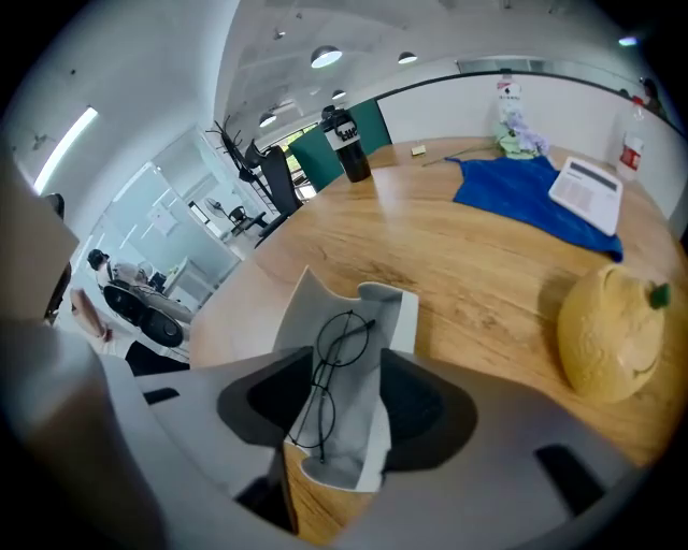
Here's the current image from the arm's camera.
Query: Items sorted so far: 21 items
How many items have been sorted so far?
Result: 21 items
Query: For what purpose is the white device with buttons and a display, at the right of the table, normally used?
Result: Performing calculations
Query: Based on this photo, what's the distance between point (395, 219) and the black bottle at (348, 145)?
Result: Around 25.3 cm, point to point.
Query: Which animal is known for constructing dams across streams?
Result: The beaver is known for constructing dams across streams.
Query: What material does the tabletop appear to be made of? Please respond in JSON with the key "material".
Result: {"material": "wood"}
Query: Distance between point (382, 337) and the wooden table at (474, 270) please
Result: Around 11.3 cm.
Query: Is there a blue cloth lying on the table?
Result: Yes, there is.
